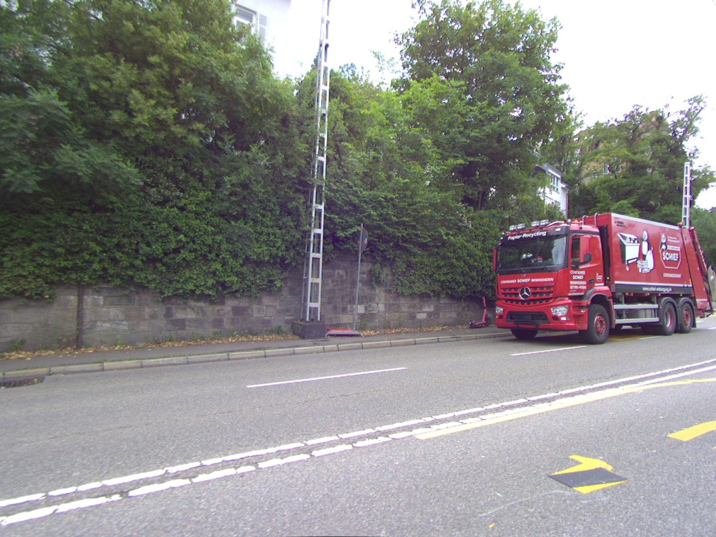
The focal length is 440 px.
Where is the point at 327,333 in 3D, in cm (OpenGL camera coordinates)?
(-85, -171, -1199)

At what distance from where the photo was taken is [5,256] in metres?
8.37

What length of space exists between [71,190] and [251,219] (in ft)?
12.8

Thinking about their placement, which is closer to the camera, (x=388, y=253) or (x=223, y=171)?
(x=223, y=171)

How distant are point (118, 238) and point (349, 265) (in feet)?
20.6

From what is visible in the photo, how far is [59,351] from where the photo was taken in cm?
870

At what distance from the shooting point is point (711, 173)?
4807cm

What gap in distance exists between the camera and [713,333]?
46.0 ft

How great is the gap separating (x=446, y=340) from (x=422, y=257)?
3065 mm

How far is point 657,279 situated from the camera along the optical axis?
14.4 meters

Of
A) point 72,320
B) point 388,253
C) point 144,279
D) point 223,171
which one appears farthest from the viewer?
point 388,253

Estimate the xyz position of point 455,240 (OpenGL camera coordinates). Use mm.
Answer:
(3249, 896, -14996)

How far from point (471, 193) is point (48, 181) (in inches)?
505

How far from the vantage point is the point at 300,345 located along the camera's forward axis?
34.0 ft

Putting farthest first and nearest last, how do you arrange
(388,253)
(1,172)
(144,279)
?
(388,253)
(144,279)
(1,172)

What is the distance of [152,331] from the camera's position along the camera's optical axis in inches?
391

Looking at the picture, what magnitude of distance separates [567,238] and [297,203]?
8464 millimetres

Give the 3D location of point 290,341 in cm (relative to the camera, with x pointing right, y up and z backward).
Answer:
(-167, -172, -1069)

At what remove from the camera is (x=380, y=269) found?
45.2 feet

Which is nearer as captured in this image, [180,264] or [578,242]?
[180,264]

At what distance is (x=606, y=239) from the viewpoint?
1305cm

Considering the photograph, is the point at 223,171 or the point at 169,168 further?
the point at 223,171

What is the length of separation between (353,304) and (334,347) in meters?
1.98
